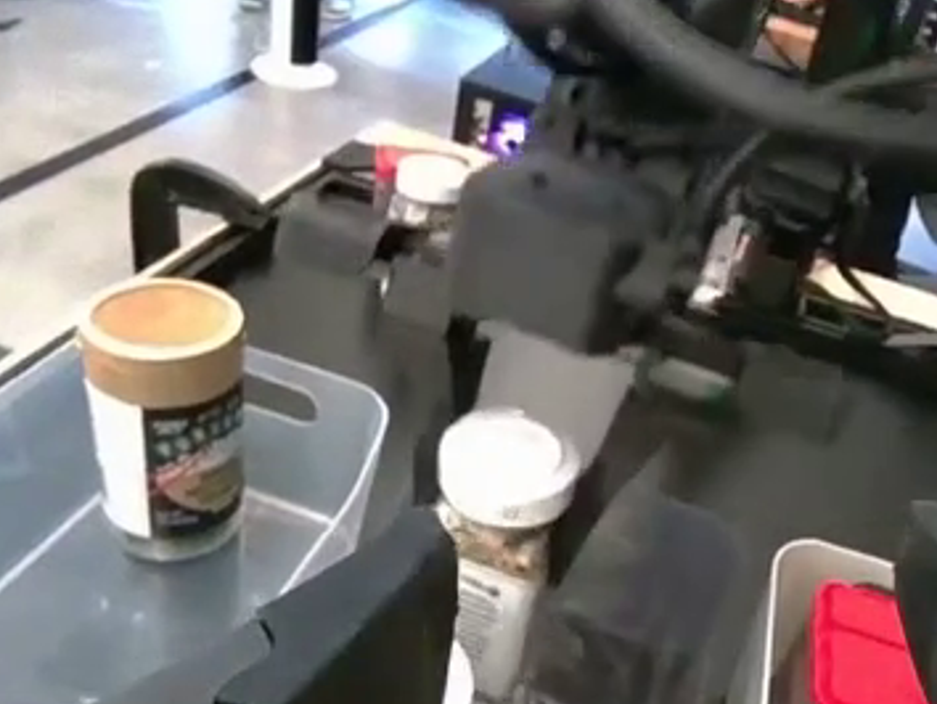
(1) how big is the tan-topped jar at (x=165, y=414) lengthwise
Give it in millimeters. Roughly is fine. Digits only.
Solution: 127
